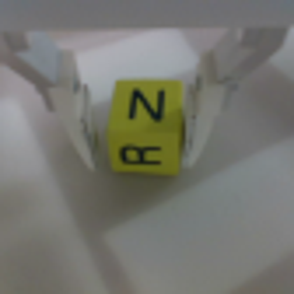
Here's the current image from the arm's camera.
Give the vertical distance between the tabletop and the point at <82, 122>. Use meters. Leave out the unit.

0.04

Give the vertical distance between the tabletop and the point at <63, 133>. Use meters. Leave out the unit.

0.00

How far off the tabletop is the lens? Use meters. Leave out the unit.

0.16

